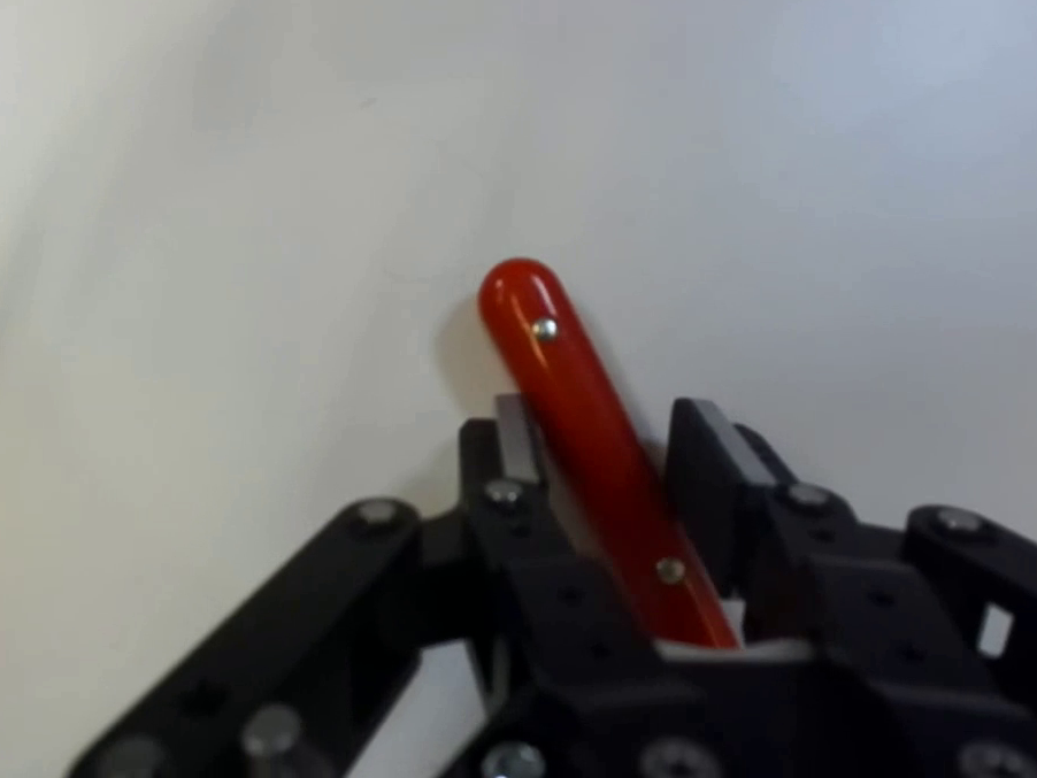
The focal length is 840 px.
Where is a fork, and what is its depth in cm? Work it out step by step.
Pixel: (604, 459)
Opposite edges: (565, 483), (642, 443)
Apparent span = √((642 - 565)² + (483 - 443)²) = 87 px
True span ≈ 1.7 cm
Distance = focal length · true span / apparent span = 840 · 1.7 / 87 = 16.4 cm
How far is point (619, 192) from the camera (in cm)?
18.1
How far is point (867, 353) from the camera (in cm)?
17.5
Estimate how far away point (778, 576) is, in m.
0.118
